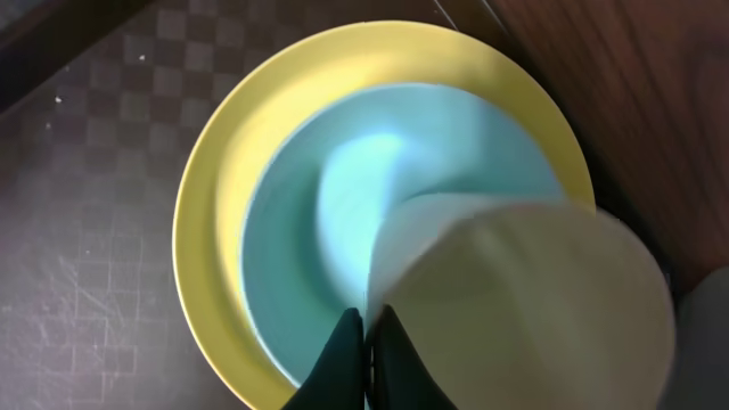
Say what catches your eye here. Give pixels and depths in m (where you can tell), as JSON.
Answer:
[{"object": "small white cup", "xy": [535, 297]}, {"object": "yellow-green plate", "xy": [211, 205], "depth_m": 0.156}]

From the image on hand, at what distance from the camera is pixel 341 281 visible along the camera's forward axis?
0.573 feet

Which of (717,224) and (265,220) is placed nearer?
(265,220)

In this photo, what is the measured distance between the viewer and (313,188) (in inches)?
6.68

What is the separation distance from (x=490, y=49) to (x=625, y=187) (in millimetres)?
112

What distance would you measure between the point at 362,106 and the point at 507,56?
0.271 ft

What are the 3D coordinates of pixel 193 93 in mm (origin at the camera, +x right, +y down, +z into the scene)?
(-75, -49, 164)

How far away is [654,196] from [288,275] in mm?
202

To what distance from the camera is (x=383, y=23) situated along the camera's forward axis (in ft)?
0.503

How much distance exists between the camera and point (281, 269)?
6.50 inches

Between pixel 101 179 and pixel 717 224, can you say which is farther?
pixel 717 224

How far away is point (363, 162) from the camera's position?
17.3cm

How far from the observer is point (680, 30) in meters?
0.201

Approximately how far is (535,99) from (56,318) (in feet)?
0.781

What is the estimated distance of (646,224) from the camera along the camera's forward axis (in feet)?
0.668

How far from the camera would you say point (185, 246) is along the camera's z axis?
0.151 metres

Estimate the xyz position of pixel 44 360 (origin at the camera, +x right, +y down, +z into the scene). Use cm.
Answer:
(-13.8, 6.9, 16.0)

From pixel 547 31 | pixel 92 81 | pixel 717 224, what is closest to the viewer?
pixel 92 81
